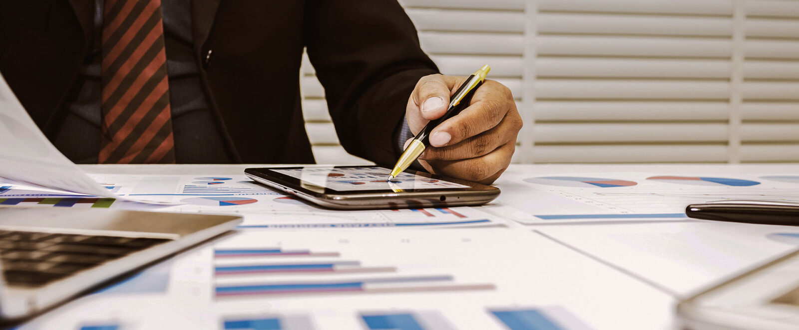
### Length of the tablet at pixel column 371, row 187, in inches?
7.1

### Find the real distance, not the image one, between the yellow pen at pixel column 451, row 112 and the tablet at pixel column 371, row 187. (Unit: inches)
5.4

